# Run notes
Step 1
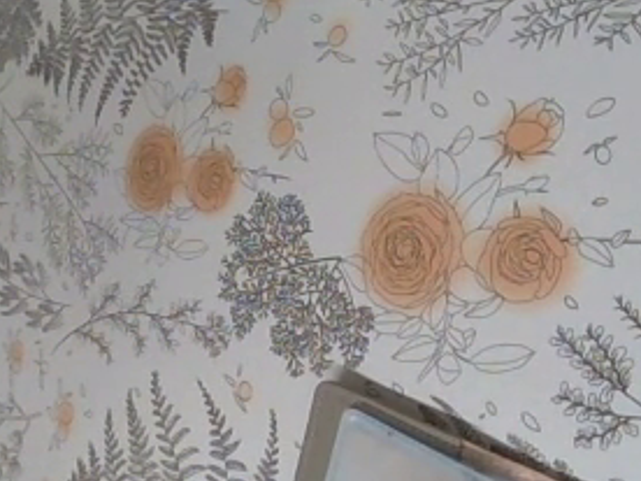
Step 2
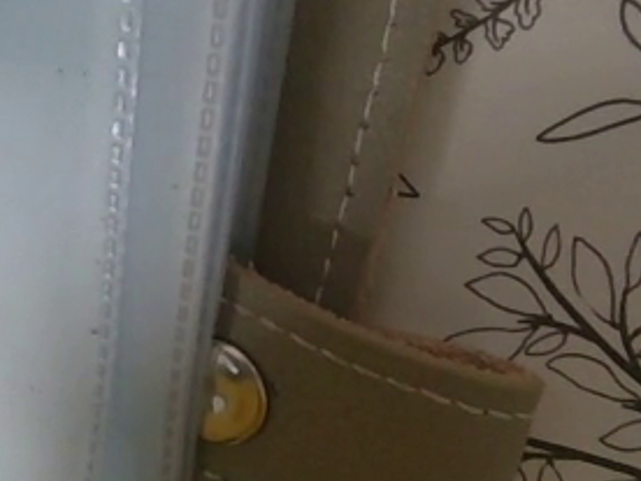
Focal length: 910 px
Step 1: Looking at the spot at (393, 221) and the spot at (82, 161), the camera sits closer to the spot at (393, 221).
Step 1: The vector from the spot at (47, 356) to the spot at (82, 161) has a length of 0.101 meters.
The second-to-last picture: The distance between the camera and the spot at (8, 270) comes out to 0.486 meters.
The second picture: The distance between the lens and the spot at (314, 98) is 0.081 meters.
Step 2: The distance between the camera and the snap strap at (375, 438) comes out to 0.080 meters.
